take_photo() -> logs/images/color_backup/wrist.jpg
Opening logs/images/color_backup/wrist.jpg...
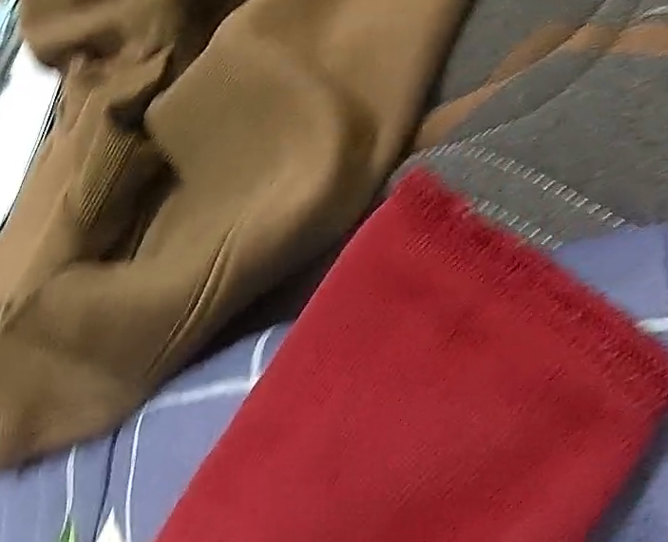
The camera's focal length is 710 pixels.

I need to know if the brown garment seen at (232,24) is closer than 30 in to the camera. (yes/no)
Yes
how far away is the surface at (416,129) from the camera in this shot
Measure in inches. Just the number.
10.5
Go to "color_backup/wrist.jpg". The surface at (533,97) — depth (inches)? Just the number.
9.2
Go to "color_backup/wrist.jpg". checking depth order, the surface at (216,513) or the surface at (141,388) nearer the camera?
surface at (216,513)
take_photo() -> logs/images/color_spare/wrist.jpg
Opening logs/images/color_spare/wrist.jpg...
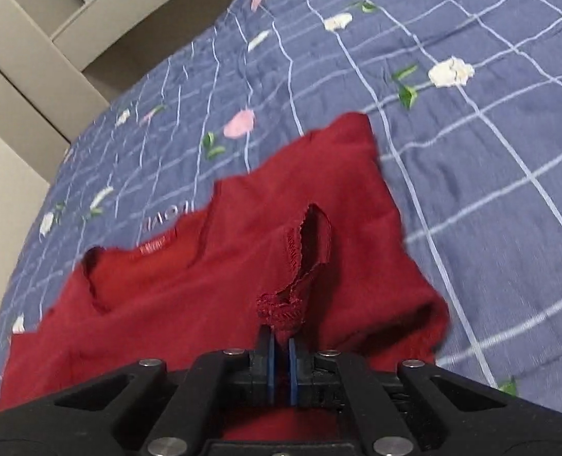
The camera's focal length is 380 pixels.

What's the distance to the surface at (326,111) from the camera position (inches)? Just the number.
12.4
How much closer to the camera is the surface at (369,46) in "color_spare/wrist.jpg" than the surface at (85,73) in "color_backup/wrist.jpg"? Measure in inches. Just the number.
3.9
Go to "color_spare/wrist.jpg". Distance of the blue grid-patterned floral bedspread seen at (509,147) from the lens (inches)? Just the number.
7.7
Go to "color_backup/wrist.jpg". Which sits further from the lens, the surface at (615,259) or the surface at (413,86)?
surface at (413,86)
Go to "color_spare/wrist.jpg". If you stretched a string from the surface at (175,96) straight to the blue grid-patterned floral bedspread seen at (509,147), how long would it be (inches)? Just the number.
22.8
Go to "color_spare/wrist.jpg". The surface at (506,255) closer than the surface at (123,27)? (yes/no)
Yes
